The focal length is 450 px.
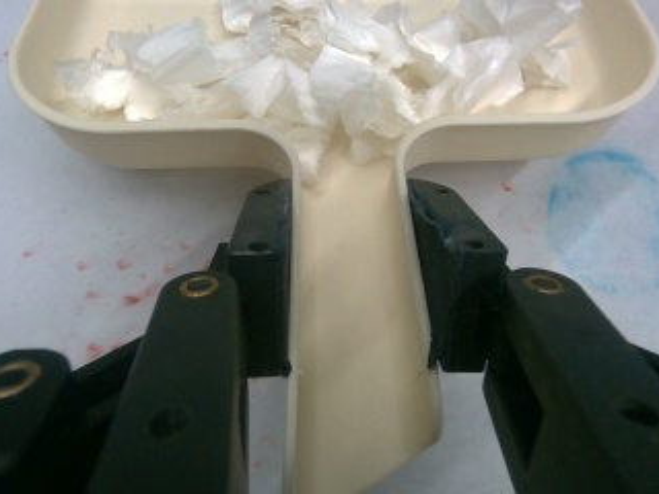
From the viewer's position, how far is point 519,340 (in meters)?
0.066

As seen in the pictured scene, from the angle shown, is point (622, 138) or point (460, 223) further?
point (622, 138)

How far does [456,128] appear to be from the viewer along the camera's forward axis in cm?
9.9

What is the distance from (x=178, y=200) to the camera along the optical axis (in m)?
0.141

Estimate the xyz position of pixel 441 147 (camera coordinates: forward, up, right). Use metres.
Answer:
(0.107, 0.024, 0.027)

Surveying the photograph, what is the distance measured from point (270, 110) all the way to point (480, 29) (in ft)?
0.209

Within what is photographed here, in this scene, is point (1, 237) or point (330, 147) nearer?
point (330, 147)

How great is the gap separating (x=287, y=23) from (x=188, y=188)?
0.190 feet

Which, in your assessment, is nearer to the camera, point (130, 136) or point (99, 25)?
point (130, 136)

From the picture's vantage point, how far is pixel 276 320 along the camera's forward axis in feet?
0.251

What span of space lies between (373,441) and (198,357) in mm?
43

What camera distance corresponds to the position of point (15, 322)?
12.9cm

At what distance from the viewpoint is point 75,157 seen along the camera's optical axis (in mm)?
144

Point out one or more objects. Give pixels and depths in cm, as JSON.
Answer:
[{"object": "paper scraps", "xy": [332, 62], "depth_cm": 10.7}]

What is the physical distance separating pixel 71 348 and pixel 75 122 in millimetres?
68

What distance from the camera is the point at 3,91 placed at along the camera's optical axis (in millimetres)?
149

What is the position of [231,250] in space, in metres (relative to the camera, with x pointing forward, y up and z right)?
(0.076, -0.001, -0.017)

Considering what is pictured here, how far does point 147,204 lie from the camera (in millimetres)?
141
